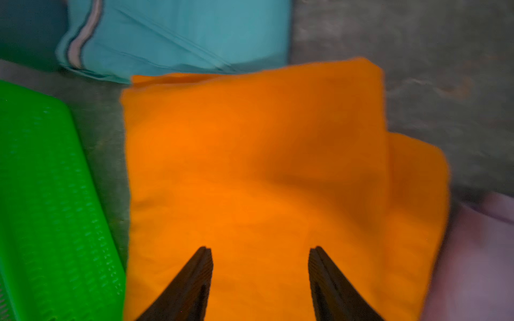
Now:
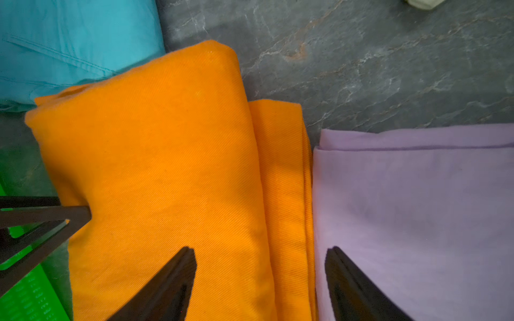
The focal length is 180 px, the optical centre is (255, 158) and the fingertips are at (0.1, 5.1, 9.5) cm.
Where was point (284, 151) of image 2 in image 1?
[415, 199]
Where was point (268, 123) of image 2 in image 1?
[402, 163]
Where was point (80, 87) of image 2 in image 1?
[190, 76]
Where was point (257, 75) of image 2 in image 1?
[395, 103]
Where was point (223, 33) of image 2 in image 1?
[362, 46]
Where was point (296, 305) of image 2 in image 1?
out of view
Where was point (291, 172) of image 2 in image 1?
[418, 224]
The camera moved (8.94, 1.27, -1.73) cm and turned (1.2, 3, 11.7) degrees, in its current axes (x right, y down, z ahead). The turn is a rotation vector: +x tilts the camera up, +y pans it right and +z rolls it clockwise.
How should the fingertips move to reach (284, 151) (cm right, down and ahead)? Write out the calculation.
Same point in image 1: (415, 199)
Lens distortion: small
Corrected for the turn = (415, 199) rotated by (-1.2, -3, -11.7) degrees = (404, 170)
Shift in x = 404 − 284 = 120 px
Pixels from centre = 404 − 255 = 149 px
Depth = (focal length × move right − pixels from centre × move ahead) ÷ shift = (180 × 8.94 − 149 × (-1.73)) ÷ 120 = (1609.2 − (-257.77)) ÷ 120 = 1866.97 ÷ 120 = 15.6 cm
Right of the camera = (x − centre x) × depth ÷ focal length = (284 − 255) × 15.6 ÷ 180 = 2.5 cm
Down from the camera = (y − centre y) × depth ÷ focal length = (151 − 158) × 15.6 ÷ 180 = -0.6 cm
From the fingertips = (right, down, depth) − fingertips = (2.5, -0.6, 15.6) − (0.1, 5.1, 9.5) = (2.4, -5.7, 6.1) cm
Between the fingers? no
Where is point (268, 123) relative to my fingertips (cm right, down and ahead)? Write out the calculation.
Same point in image 1: (402, 163)
Lens distortion: small
Corrected for the turn = (402, 163) rotated by (-1.2, -3, -11.7) degrees = (385, 139)
Shift in x = 385 − 268 = 117 px
Pixels from centre = 385 − 255 = 130 px
Depth = (focal length × move right − pixels from centre × move ahead) ÷ shift = (180 × 8.94 − 130 × (-1.73)) ÷ 117 = (1609.2 − (-224.9)) ÷ 117 = 1834.1 ÷ 117 = 15.7 cm
Right of the camera ≈ 1.1 cm
Down from the camera ≈ -2.8 cm
From the fingertips = (right, down, depth) − fingertips = (1.1, -2.8, 15.7) − (0.1, 5.1, 9.5) = (1.0, -7.9, 6.2) cm
Between the fingers? no
